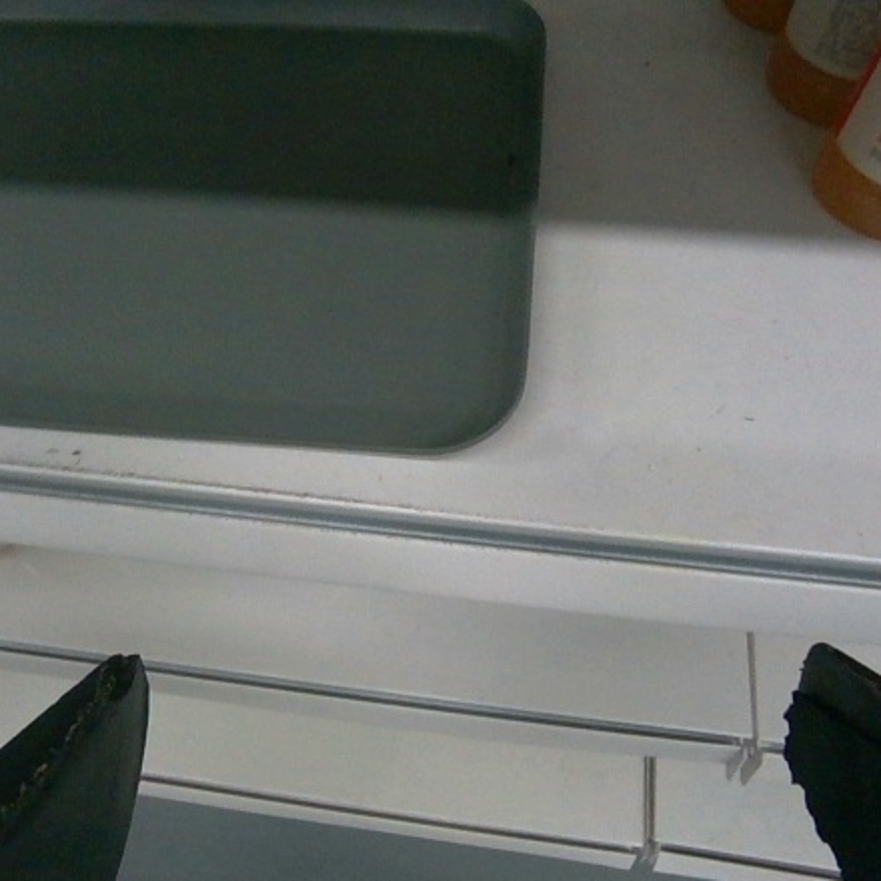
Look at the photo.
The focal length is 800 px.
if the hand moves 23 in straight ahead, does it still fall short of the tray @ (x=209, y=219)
No
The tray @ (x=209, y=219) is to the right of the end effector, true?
No
